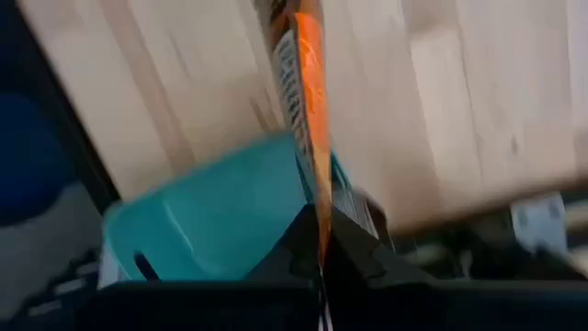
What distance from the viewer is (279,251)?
69 mm

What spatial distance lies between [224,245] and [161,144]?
0.129 m

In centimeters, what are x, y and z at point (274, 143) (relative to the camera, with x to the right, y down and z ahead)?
(-2.1, -2.4, 30.2)

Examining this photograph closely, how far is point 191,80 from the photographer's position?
0.288 metres

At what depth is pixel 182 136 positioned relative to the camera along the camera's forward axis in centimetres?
30.4

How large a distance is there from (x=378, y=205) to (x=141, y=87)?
26.8 centimetres

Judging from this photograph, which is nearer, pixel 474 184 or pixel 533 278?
pixel 533 278

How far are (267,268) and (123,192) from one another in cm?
31.9

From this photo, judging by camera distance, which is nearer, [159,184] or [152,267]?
[152,267]

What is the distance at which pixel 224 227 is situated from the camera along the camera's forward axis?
330mm

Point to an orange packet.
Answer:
(306,101)

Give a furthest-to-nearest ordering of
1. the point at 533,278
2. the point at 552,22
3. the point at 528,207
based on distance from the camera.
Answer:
the point at 528,207, the point at 552,22, the point at 533,278

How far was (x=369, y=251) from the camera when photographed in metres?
0.069

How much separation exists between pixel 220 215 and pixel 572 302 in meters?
0.314

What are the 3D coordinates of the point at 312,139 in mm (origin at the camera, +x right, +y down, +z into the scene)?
(5, -7, 79)

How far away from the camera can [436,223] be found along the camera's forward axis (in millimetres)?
326

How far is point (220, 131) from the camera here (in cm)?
30.2

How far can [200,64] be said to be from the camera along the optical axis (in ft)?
0.932
